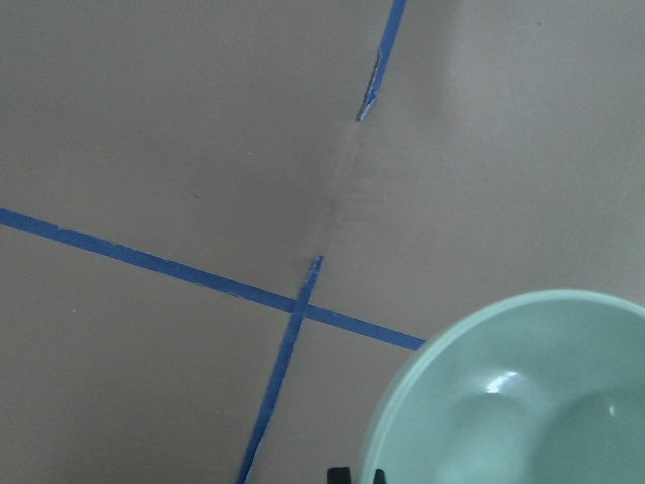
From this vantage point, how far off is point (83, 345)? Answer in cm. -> Approximately 30.4 centimetres.
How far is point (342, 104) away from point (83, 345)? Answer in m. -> Approximately 0.246 metres.
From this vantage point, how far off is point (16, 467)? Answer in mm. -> Approximately 292 millimetres.
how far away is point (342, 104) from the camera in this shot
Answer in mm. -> Approximately 354 millimetres.
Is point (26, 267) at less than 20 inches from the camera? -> Yes.
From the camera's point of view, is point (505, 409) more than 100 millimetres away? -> Yes.
